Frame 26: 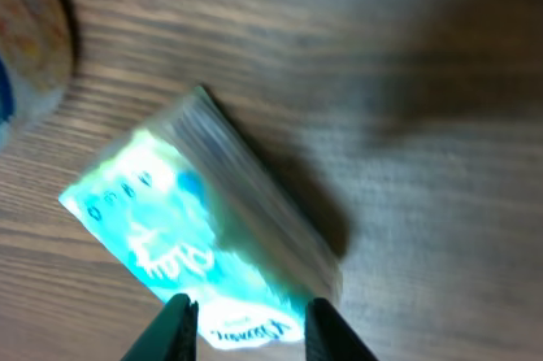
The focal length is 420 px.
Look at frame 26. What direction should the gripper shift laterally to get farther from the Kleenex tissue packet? Right
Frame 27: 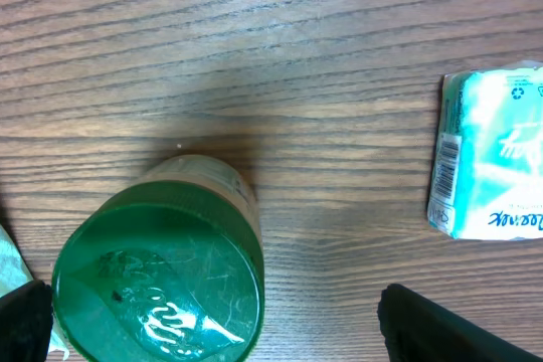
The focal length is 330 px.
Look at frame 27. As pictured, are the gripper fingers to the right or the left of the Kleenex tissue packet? Left
